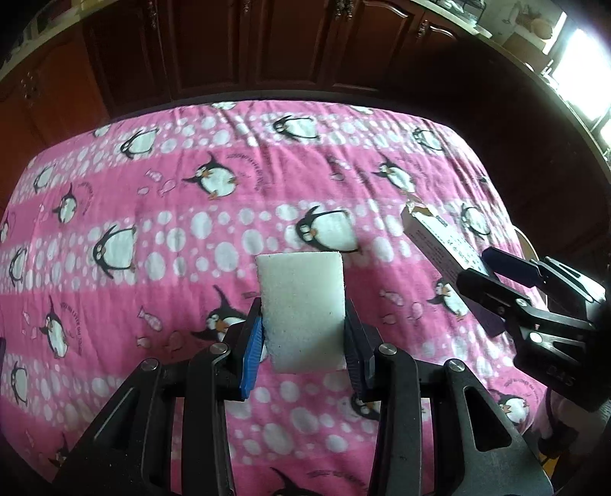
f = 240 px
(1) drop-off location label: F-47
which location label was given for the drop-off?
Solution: F-47
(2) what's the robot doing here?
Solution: Two grippers seem to be handling items over a table, one at a pale block and the other at a slim box.
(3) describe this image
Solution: A wrist-camera view of a black gripper around a whitish block over a patterned cloth, with another gripper by a slim box on the right and dark cabinets behind.
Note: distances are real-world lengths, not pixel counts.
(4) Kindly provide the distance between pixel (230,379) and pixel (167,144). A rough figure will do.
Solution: My estimate is 10 in.
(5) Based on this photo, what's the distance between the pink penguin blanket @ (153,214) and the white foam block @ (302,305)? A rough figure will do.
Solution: Around 6 in.
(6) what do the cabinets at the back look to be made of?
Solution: They look like dark reddish-brown wood.
